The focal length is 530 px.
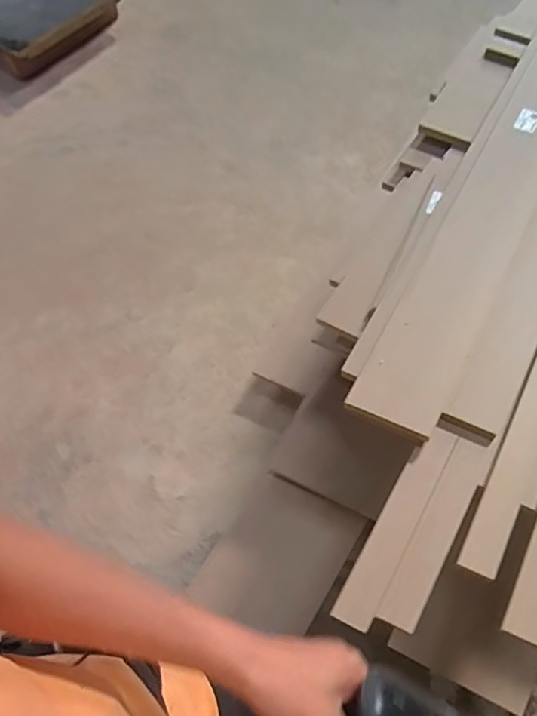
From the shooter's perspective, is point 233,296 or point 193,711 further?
point 233,296

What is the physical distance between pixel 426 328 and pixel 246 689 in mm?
609

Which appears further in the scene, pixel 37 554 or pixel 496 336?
pixel 496 336

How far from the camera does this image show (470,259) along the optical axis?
2.897 feet

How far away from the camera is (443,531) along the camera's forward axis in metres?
0.680

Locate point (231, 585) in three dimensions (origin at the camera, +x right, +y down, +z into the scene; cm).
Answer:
(-8.1, 51.1, 112.3)

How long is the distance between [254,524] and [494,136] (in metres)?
0.922

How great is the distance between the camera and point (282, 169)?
2.344 metres

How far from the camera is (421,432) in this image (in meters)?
0.741

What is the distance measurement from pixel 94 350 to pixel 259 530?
1046 millimetres

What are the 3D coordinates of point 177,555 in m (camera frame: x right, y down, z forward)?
(-0.260, 0.583, 1.505)

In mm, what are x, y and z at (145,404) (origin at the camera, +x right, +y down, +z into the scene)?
(-393, 180, 1827)

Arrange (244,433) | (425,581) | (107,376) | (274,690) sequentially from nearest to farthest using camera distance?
(274,690)
(425,581)
(244,433)
(107,376)

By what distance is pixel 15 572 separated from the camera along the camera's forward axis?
383 mm

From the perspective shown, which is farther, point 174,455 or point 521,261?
point 174,455

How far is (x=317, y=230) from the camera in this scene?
7.009 feet

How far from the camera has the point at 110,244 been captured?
2185mm

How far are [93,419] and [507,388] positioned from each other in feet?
4.758

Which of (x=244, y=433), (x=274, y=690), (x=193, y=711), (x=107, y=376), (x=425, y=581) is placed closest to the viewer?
(x=274, y=690)

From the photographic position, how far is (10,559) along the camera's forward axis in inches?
15.11

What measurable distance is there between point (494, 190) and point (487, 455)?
0.484 metres

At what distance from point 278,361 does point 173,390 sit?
36.5 centimetres

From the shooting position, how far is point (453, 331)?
0.823 metres
